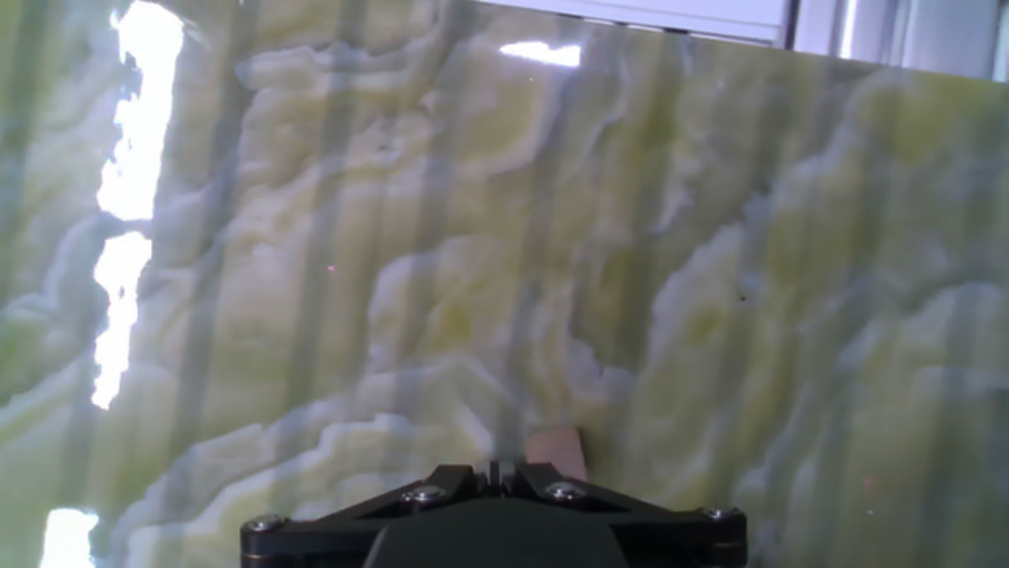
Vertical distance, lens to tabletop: 264 mm.
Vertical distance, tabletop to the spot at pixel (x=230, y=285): 0 mm.
